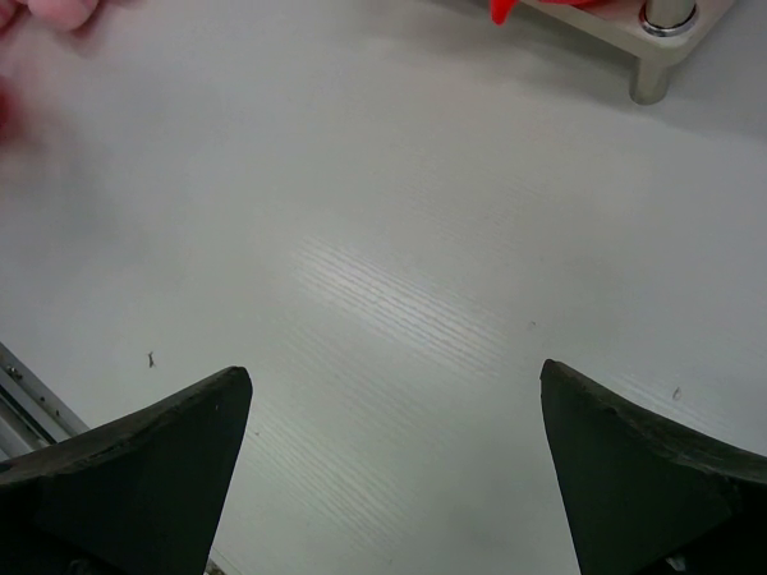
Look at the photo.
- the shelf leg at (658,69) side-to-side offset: 161 mm to the right
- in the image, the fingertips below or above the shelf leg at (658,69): below
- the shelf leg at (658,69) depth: 313 mm
